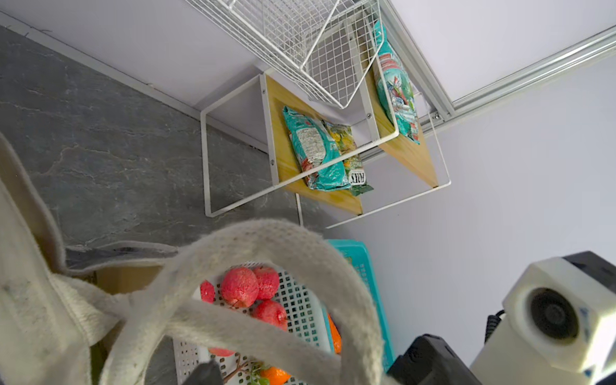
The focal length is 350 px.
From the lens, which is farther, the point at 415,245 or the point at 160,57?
the point at 415,245

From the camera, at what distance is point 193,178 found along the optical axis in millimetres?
629

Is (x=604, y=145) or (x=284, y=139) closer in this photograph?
(x=284, y=139)

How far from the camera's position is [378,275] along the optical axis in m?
0.894

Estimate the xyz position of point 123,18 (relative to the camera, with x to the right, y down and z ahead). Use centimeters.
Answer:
(-26.3, -23.3, 50.7)

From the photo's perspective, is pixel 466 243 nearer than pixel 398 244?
Yes

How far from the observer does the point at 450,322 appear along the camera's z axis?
2.553 ft

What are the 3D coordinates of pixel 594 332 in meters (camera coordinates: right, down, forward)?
(0.105, 0.048, 0.125)

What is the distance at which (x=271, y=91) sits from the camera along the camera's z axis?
0.613 m

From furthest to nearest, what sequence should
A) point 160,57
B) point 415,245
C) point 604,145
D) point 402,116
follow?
point 415,245
point 604,145
point 160,57
point 402,116

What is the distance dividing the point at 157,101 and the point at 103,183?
18.2 centimetres

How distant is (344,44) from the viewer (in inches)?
20.55

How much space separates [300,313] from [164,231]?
0.269m

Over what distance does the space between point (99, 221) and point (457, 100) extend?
755 mm

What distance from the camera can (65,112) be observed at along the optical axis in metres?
0.483

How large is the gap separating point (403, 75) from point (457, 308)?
51.0 centimetres

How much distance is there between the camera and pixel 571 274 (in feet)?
0.461

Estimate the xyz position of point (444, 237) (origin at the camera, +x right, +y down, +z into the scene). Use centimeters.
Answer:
(32.4, 9.8, 81.6)

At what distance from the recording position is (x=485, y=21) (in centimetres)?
59.6

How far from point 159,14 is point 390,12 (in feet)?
1.121

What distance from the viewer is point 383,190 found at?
937 mm

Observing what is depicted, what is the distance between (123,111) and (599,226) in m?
0.875

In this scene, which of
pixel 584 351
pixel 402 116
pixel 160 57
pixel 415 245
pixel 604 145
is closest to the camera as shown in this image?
pixel 584 351
